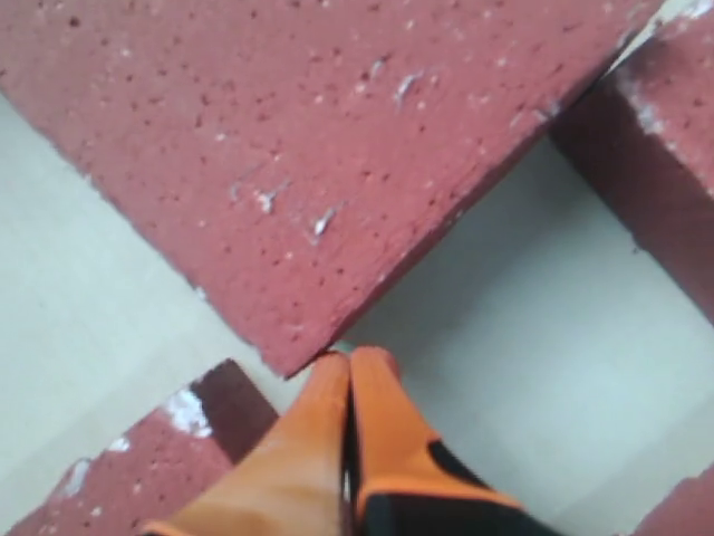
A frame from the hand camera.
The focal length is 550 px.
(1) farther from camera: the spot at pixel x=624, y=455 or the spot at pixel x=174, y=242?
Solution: the spot at pixel x=624, y=455
